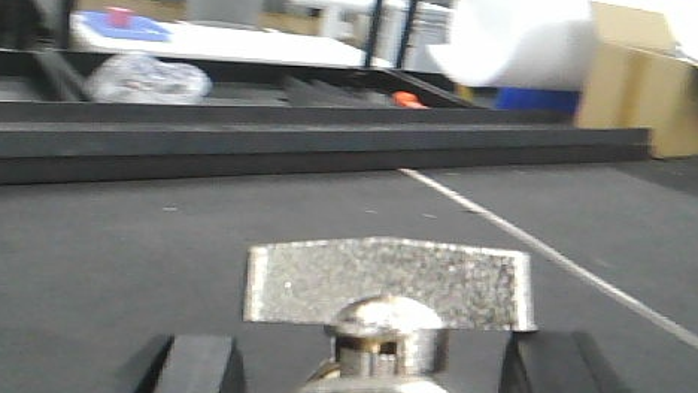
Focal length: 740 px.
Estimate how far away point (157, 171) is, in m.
1.15
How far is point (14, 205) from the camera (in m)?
0.97
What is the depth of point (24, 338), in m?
0.70
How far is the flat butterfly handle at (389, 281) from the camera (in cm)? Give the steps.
Physical size ≈ 4.8 cm
Endpoints: (247, 277), (530, 286)
Size in pixels = √((530 - 247)² + (286 - 277)²) = 283 px
Depth = focal length × physical size / size in pixels = 740 × 4.8 / 283 = 12.6 cm
